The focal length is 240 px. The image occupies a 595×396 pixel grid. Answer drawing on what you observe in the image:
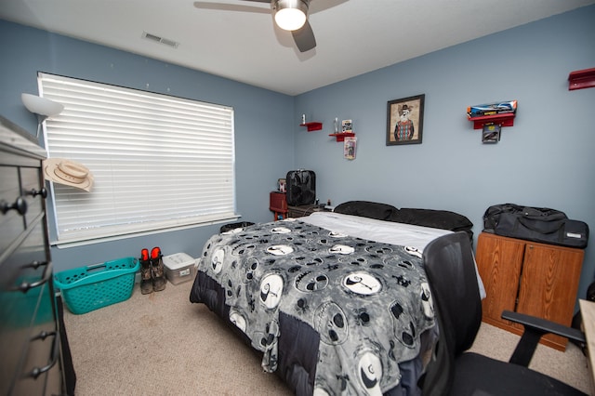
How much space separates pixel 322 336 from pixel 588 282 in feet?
7.83

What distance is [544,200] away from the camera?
6.89 feet

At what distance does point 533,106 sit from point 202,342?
3.41 meters

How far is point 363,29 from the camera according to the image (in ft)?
7.18

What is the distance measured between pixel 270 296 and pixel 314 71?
9.26ft

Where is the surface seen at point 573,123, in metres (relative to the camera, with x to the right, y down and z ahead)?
(2.22, -0.60, 1.96)

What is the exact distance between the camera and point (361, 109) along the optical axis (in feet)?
10.9

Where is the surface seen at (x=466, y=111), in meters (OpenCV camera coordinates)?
(1.72, -0.88, 2.47)

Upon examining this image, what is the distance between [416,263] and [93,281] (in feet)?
9.11

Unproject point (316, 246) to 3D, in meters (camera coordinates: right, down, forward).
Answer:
(0.15, 0.39, 1.95)

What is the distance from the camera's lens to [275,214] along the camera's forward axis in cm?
408

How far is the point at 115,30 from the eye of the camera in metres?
2.20

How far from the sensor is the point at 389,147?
307 cm

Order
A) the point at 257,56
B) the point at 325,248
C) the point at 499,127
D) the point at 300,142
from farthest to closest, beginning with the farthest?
the point at 300,142 > the point at 257,56 > the point at 499,127 > the point at 325,248

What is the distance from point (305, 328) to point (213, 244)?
120cm

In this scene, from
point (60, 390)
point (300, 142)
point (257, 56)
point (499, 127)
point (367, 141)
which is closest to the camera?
point (60, 390)

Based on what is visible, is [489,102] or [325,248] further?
[489,102]

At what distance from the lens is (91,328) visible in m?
2.05

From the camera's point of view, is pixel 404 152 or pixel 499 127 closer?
pixel 499 127

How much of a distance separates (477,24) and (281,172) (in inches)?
117

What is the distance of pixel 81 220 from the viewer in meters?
2.53

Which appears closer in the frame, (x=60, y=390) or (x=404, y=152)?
(x=60, y=390)

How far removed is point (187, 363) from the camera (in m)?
1.71
